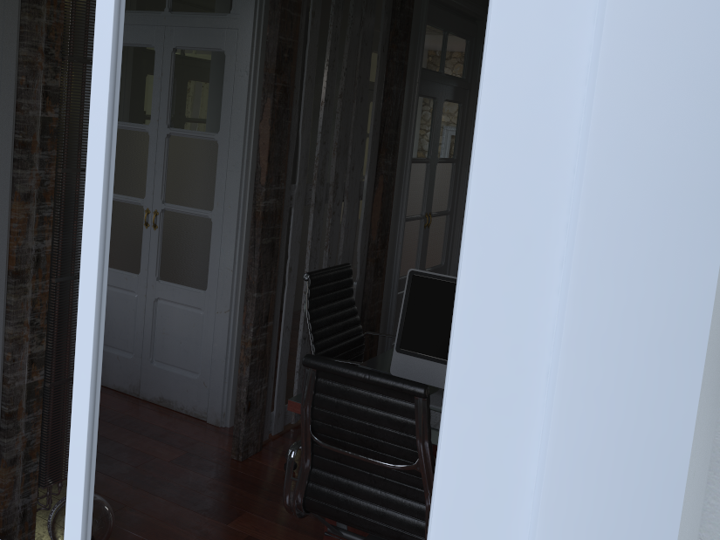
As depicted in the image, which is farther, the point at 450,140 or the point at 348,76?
the point at 450,140

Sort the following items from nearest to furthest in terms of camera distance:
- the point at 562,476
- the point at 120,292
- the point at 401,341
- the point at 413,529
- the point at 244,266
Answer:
1. the point at 562,476
2. the point at 413,529
3. the point at 401,341
4. the point at 244,266
5. the point at 120,292

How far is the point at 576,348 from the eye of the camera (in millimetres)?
343

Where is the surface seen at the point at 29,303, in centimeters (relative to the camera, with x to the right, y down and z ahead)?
(-117, 12, 274)

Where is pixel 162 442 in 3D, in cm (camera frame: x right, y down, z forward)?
(-103, 90, 412)

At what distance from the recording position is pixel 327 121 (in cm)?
420

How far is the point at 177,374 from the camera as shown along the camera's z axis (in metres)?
4.49

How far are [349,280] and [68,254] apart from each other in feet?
5.14

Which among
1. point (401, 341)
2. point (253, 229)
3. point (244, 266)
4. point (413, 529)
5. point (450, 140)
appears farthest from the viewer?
point (450, 140)

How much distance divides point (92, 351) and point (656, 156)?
0.39 m

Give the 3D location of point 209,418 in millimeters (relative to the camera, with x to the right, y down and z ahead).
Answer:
(-845, 826, 4403)

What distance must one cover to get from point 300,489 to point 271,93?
1.87 meters

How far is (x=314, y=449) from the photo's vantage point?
8.56 ft

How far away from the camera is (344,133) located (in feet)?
14.4

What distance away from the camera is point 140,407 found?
453 centimetres

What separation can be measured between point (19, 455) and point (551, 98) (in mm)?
2919

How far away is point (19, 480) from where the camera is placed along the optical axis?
9.41 ft

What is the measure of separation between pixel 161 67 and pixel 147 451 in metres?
2.08

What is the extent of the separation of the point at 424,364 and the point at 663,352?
2.66 m

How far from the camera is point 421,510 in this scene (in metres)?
2.48

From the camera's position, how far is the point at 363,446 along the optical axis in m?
2.49

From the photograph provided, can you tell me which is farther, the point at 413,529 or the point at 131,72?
the point at 131,72
